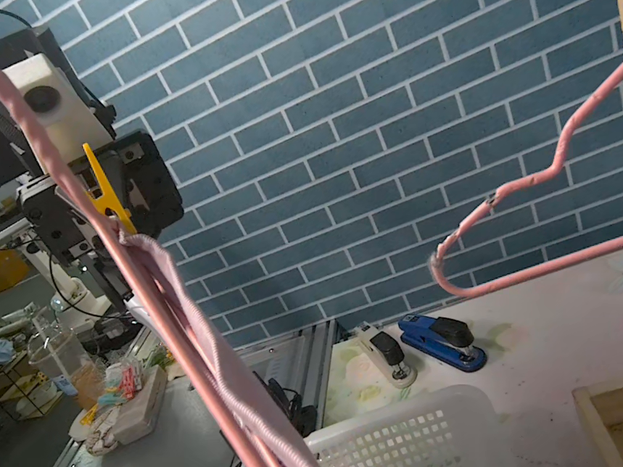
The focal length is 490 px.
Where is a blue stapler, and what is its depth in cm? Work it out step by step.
Position in the image: (442, 337)
Endpoints: (401, 318), (486, 357)
Span in the image = sqrt((486 - 401)**2 + (357 - 318)**2) = 94 px
Actual span ~ 13.6 cm
Distance from the camera = focal length * actual span / span in the image = 490 * 13.6 / 94 = 70.9 cm
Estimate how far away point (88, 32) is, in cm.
72.0
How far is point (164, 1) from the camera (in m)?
0.690
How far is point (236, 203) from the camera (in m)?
0.831
